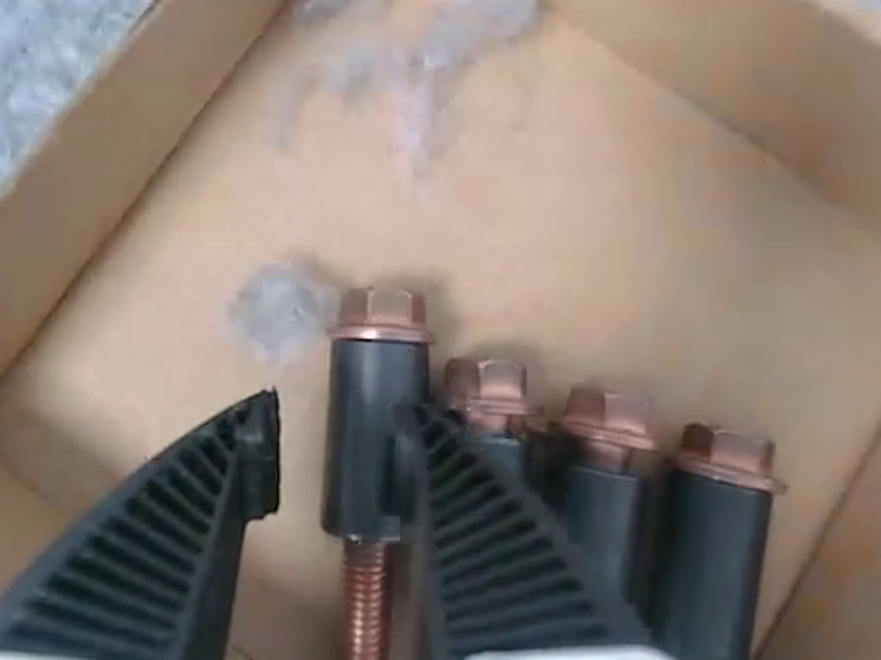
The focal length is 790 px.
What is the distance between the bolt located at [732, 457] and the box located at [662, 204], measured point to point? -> The distance is about 67 millimetres.
